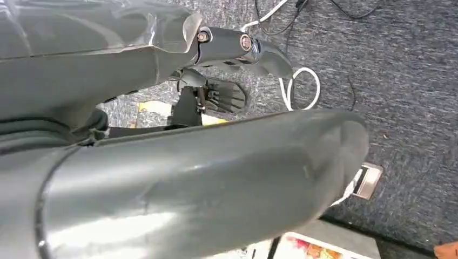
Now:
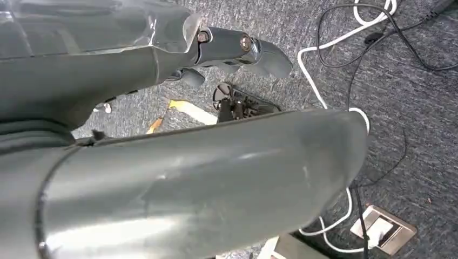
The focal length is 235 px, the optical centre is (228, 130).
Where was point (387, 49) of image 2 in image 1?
[316, 9]
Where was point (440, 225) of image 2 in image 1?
[400, 157]
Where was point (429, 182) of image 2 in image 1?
[380, 119]
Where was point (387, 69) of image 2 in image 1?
[321, 27]
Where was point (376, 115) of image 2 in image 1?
[322, 70]
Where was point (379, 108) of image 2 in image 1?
[323, 63]
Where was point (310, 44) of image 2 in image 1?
[252, 19]
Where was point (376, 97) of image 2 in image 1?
[318, 53]
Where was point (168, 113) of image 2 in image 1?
[139, 116]
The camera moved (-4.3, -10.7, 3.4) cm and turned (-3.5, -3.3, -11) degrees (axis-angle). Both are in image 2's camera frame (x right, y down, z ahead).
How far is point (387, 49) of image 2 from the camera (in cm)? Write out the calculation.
Same point in image 1: (316, 9)
Lens distortion: small
With the camera's turn undone = (316, 9) rotated by (3.5, 3.3, 11) degrees = (359, 9)
Disparity in y = 9 - 49 = -40 px
Pixels from centre = 9 - 130 = -121 px
Depth = (focal length × move down - pixels from centre × move ahead) / disparity = (235 × (-10.7) - (-121) × 3.4) / (-40) = (-2514.5 - (-411.4)) / (-40) = -2103.1 / (-40) = 52.6 cm
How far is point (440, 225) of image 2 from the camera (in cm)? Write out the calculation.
Same point in image 1: (400, 157)
Lens distortion: small
With the camera's turn undone = (400, 157) rotated by (3.5, 3.3, 11) degrees = (412, 178)
Disparity in y = 178 - 225 = -47 px
Pixels from centre = 178 - 130 = 48 px
Depth = (focal length × move down - pixels from centre × move ahead) / disparity = (235 × (-10.7) - 48 × 3.4) / (-47) = (-2514.5 - 163.2) / (-47) = -2677.7 / (-47) = 57.0 cm
